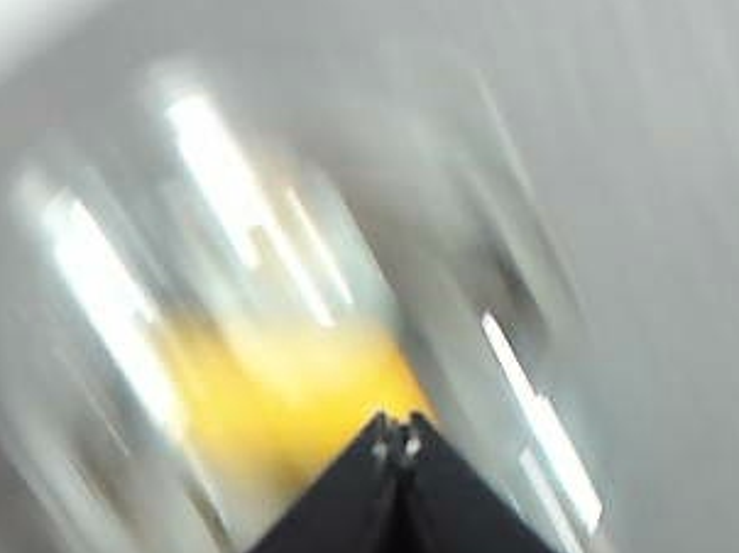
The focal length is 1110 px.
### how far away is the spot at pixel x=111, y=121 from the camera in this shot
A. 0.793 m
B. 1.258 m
A. 0.793 m

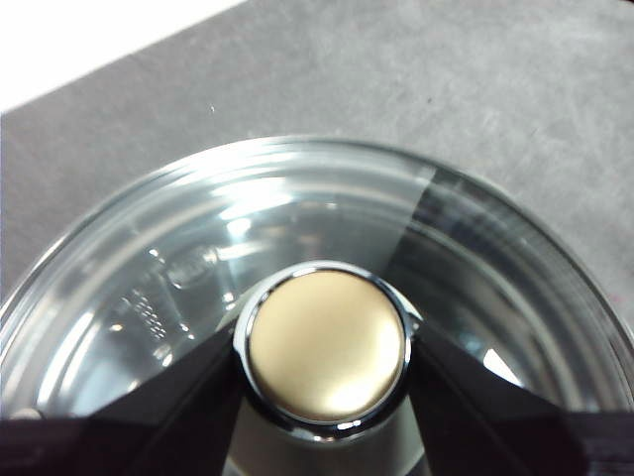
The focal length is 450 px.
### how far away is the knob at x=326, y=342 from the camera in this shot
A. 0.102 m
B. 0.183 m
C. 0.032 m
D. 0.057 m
A. 0.102 m

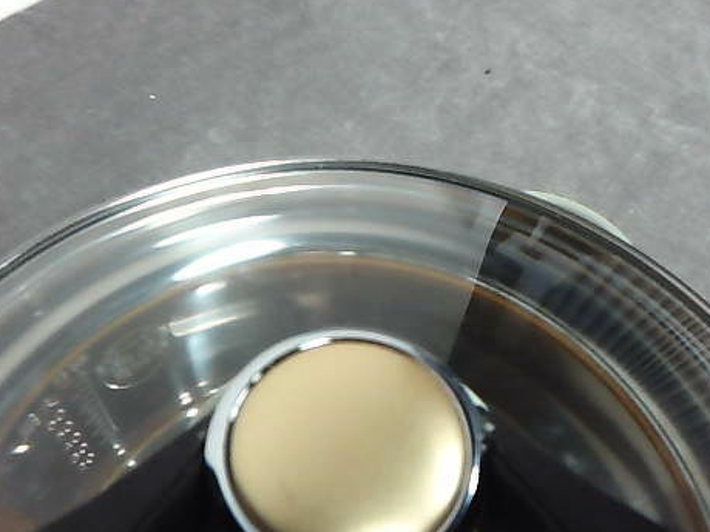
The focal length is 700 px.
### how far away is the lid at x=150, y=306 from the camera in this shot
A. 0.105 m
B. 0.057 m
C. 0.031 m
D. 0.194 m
D. 0.194 m

